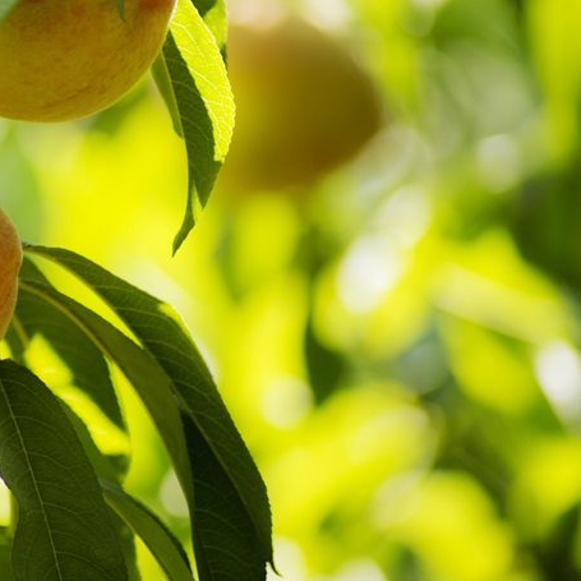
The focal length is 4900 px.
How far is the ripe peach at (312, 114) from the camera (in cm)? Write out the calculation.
Opposite edges: (292, 15), (291, 189)
Real size: about 6.9 cm
Apparent size = sqrt((292 - 291)^2 + (189 - 15)^2) = 174 px
Depth = focal length * real size / apparent size = 4900 * 6.9 / 174 = 194.3 cm
